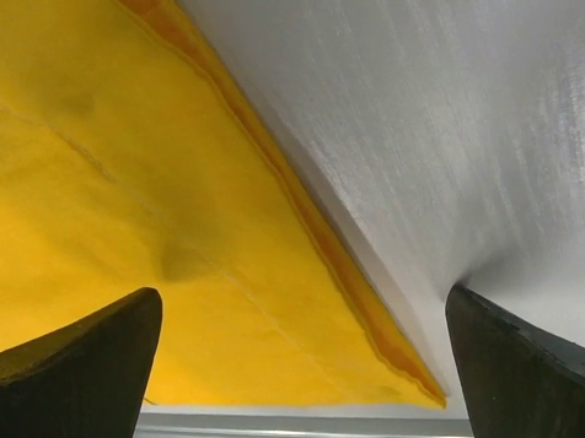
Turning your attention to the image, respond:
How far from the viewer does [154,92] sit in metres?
0.10

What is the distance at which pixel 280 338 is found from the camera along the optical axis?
0.606ft

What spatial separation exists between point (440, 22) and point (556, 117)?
0.099ft

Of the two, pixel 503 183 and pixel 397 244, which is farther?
pixel 397 244

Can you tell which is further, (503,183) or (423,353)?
(423,353)

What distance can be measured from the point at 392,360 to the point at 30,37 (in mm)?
147

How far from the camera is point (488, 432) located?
0.11 meters

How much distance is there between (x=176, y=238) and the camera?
0.14 m

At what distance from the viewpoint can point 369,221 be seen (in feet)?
0.40

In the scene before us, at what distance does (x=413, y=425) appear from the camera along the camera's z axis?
0.26m

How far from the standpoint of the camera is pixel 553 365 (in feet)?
0.28

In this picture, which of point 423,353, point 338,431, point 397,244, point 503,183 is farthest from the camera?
point 338,431

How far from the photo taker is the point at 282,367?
211 mm

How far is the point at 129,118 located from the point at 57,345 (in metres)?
0.05

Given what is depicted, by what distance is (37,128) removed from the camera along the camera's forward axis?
113 mm

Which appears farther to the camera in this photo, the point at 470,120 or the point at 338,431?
the point at 338,431

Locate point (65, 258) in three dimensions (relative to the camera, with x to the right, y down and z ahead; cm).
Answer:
(-7.6, 1.3, 16.4)

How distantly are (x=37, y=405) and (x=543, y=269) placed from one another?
121 mm

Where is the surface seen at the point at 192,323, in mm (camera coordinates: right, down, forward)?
(-39, 41, 189)

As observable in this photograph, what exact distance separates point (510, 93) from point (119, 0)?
0.230 feet

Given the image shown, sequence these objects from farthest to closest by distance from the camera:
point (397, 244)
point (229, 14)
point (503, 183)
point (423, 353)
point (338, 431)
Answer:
point (338, 431), point (423, 353), point (397, 244), point (503, 183), point (229, 14)

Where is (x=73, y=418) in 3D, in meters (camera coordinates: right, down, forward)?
(-0.043, 0.039, 0.095)
